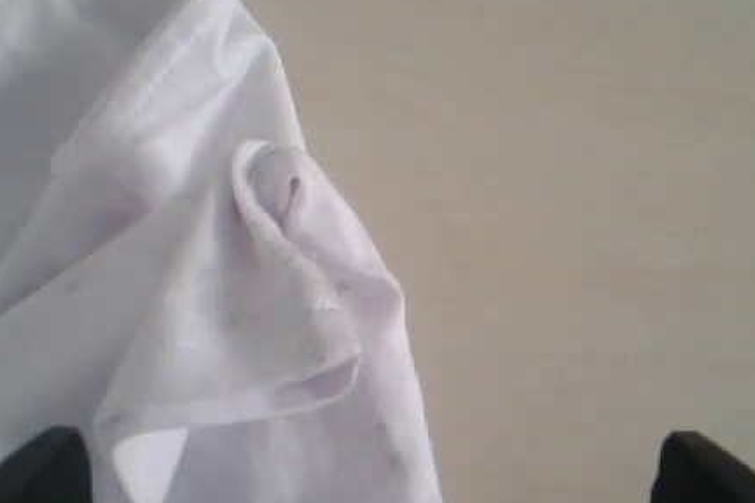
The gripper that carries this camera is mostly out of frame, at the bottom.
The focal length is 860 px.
- Figure out whether the curled sleeve at pixel (271, 299) lies left or right of the hand. Answer in a sentence.
- With the gripper as reference, the curled sleeve at pixel (271, 299) sits to the left.
- How much farther forward along the gripper's axis is the curled sleeve at pixel (271, 299) than the fingertips? Answer in a sentence.
- Along the gripper's pointing direction, the curled sleeve at pixel (271, 299) lies ahead of the fingertips by 7.7cm.
